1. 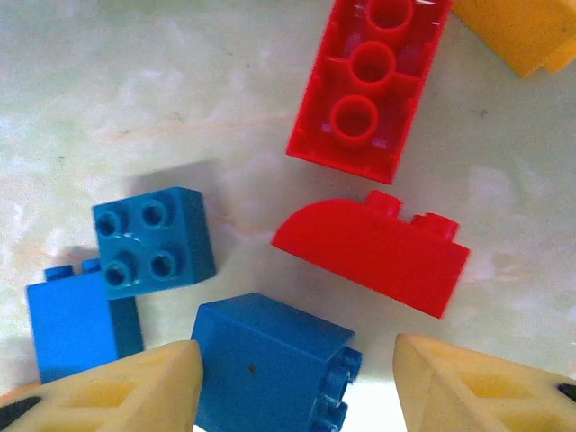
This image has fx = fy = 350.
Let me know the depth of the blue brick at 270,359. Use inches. Approximately 3.4 inches.
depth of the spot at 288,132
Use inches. Roughly 4.9 inches.
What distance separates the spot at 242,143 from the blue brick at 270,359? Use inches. Looks like 3.0 inches.
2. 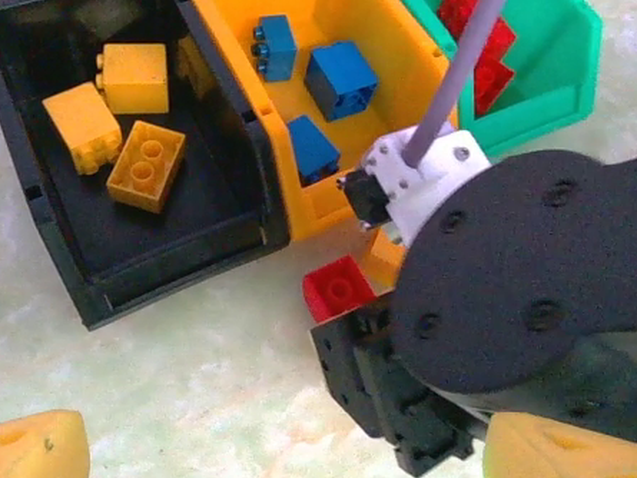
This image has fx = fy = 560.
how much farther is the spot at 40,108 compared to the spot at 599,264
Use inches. Roughly 9.9 inches farther from the camera.
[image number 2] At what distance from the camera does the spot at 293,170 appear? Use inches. It's 11.9 inches away.
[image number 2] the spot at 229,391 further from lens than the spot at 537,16 No
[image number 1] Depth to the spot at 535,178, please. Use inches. Somewhere near 4.4 inches.
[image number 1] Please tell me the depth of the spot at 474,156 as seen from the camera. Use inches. 4.5 inches or so.
